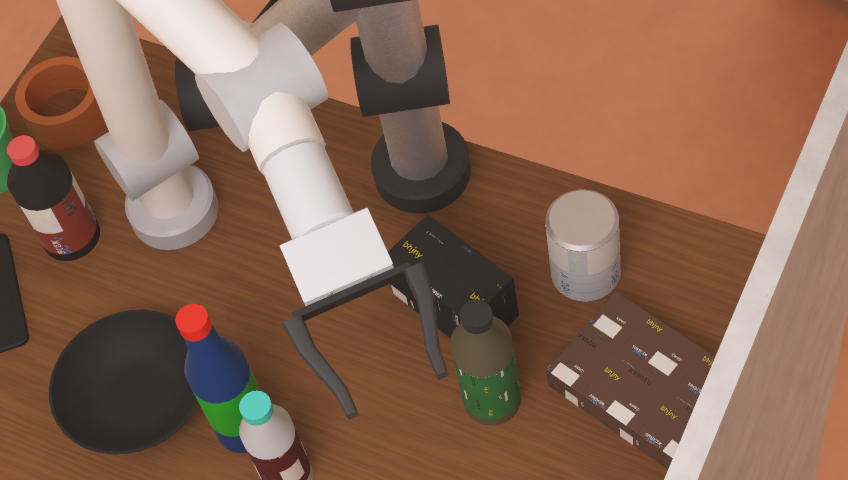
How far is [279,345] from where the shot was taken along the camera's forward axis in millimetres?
1752

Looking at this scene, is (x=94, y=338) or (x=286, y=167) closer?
(x=286, y=167)

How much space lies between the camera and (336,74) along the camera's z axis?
298.5 cm

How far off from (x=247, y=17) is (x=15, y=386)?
4.727 ft

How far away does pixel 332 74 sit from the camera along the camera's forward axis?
298.6 centimetres

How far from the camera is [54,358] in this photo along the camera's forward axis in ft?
5.831

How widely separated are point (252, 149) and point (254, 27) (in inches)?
13.71

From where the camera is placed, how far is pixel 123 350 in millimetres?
1759

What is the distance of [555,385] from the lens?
5.489ft

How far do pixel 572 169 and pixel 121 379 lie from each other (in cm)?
124.0

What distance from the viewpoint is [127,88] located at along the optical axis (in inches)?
61.80

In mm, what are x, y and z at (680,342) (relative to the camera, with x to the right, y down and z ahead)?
(258, 103, 1656)

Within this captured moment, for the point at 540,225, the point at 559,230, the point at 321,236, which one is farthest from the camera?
the point at 540,225

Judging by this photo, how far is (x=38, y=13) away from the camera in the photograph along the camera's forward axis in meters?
3.151

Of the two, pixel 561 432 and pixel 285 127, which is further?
pixel 561 432

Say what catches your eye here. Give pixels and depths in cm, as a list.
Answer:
- box (452,275): 168.0 cm

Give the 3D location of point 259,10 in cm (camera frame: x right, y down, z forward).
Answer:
(-30.8, -43.0, 308.8)

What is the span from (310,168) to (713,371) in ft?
1.252
